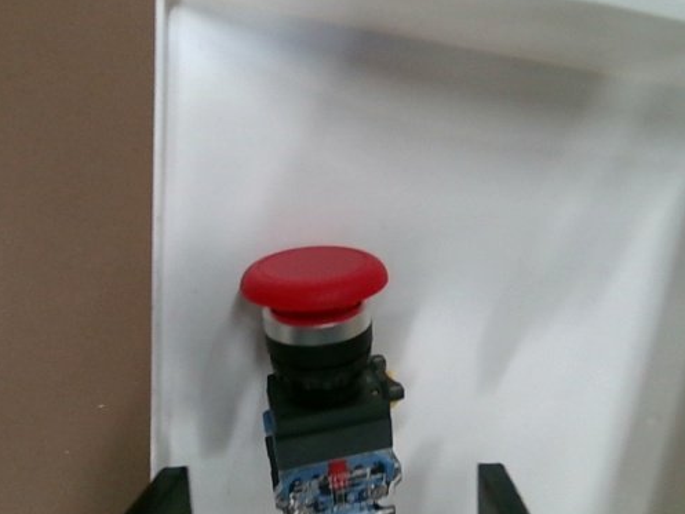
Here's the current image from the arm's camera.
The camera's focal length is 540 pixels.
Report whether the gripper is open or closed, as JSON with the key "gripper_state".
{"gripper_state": "open"}

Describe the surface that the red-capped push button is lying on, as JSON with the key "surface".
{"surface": "smooth white surface with a raised edge"}

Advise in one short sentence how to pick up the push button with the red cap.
Grip it gently around its dark body and avoid pressing the red cap.

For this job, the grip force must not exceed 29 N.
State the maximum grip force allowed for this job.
29 N

Looking down the gripper's axis, how far ahead of the tips is the open white drawer at column 546, row 212 (centimetres)?
Approximately 1.9 cm.

